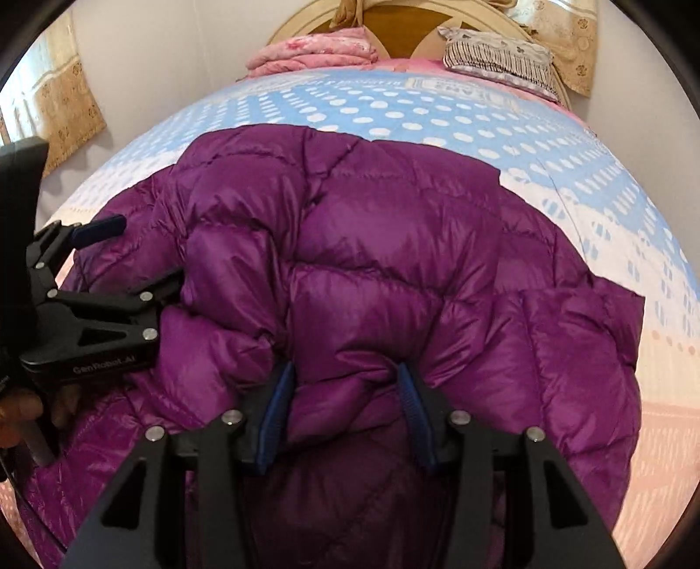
What is the depth value of pixel (488, 323)? Measure in m.
0.10 metres

the depth at pixel (294, 140)? Measure in m.
0.13 metres

Given pixel (431, 218) and pixel (173, 450), return the one closer to the camera.
pixel (173, 450)

Depth estimate for pixel (409, 391), please. Measure in m.
0.09 metres

